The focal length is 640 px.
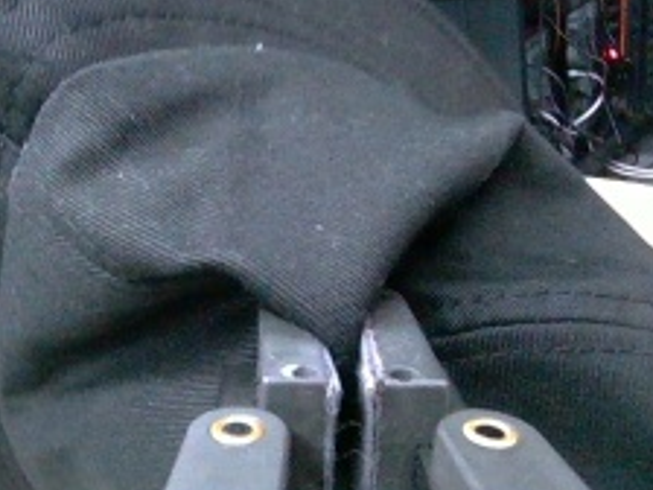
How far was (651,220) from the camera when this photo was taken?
1.572 ft

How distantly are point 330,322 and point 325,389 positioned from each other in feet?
0.043

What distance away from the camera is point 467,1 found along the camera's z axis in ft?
4.762

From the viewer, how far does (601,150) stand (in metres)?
1.820

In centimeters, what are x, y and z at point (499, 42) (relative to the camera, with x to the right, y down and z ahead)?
(37.3, -44.1, 145.4)

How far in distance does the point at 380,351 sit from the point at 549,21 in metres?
1.808

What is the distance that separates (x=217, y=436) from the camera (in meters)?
0.068

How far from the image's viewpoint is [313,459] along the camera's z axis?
0.260 ft

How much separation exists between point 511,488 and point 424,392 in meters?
0.017

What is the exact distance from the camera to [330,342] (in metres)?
0.088

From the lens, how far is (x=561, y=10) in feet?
5.653

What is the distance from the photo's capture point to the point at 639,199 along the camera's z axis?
506mm

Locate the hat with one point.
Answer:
(228,179)

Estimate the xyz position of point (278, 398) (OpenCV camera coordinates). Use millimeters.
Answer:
(-6, 19, 77)
